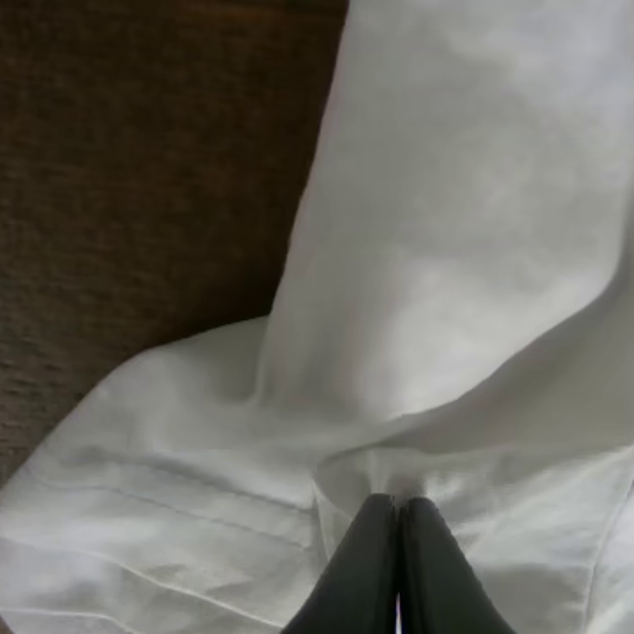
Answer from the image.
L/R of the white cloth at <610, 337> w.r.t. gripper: right
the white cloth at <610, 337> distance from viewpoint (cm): 10.2
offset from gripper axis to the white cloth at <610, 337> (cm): right 3.8; up 2.5
